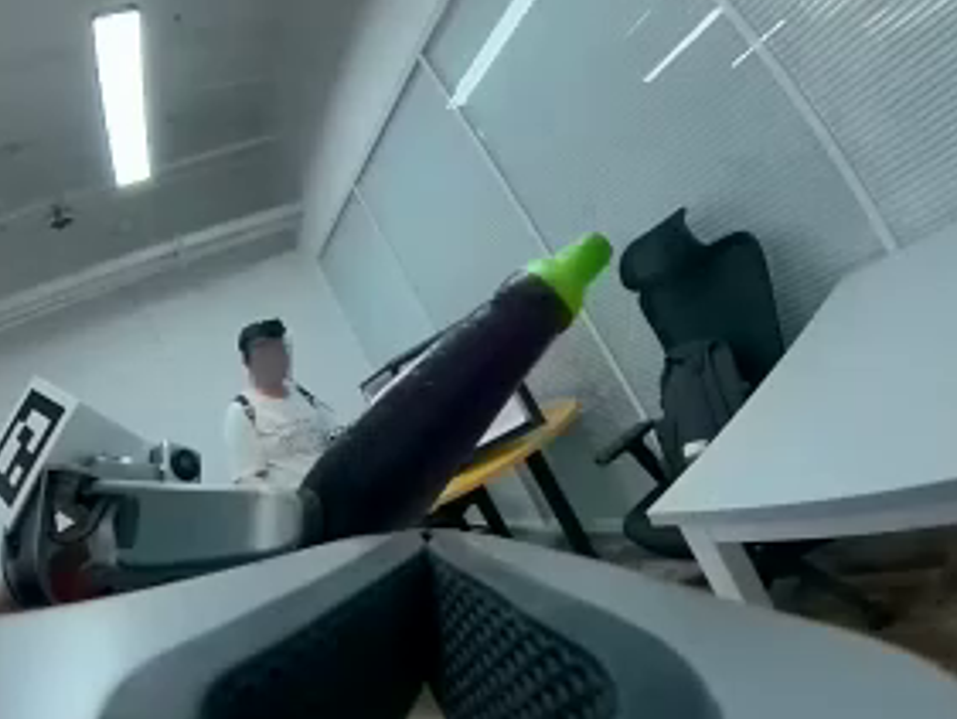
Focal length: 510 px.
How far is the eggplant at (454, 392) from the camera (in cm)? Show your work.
Actual span ≈ 3.2 cm
Edges: (420, 357), (487, 425)
Apparent span = √((487 - 420)² + (425 - 357)²) = 95 px
Depth = focal length · actual span / apparent span = 510 · 3.2 / 95 = 17.2 cm
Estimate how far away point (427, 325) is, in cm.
317.1
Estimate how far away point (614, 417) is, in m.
2.158
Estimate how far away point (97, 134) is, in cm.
323.6
